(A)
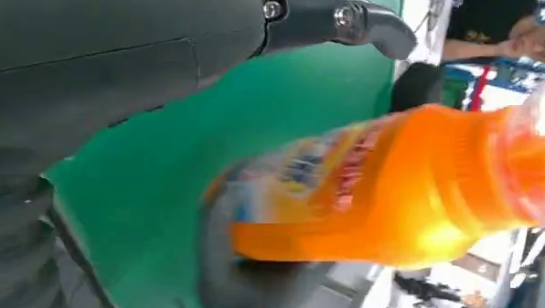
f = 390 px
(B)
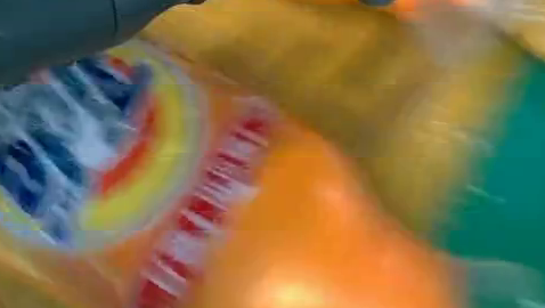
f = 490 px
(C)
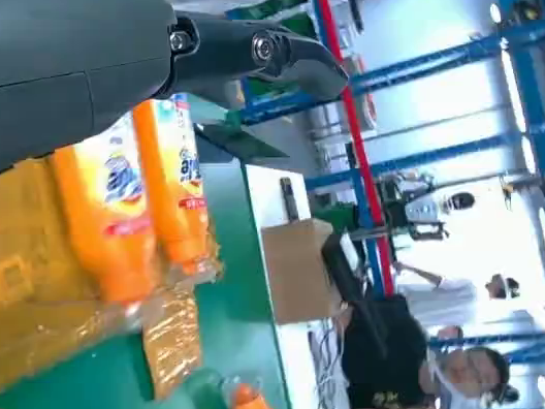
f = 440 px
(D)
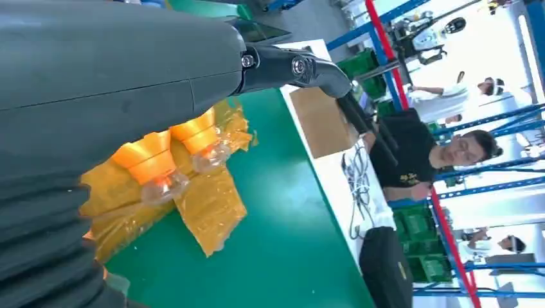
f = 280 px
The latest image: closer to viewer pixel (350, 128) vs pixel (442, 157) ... Pixel (350, 128)
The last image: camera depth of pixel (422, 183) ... 1.48 metres
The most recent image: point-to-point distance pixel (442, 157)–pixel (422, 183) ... 0.17 metres
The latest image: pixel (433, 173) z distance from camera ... 1.47 metres
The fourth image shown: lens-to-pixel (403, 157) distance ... 1.50 metres
